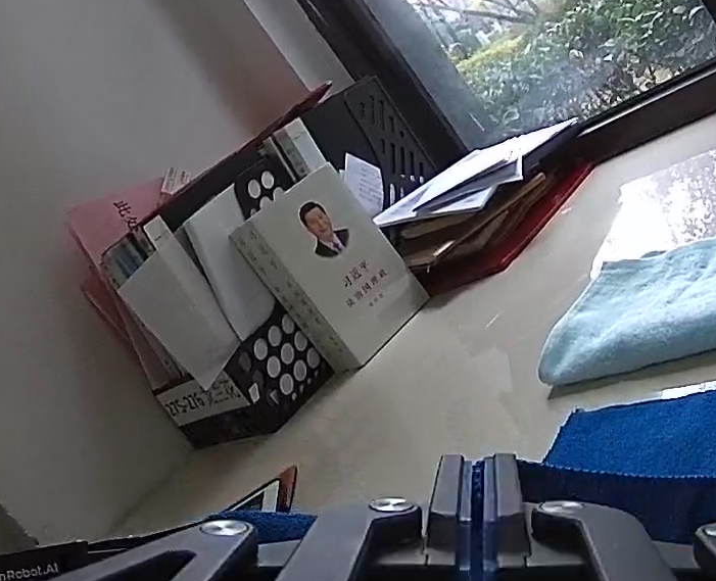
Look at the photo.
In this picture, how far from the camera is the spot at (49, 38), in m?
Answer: 1.171
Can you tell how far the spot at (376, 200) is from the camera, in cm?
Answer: 117.8
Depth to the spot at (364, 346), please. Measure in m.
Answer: 1.008
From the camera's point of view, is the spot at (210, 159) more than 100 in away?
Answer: Nope.
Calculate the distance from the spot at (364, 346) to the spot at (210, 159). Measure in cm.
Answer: 50.7
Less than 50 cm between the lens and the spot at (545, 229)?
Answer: Nope.
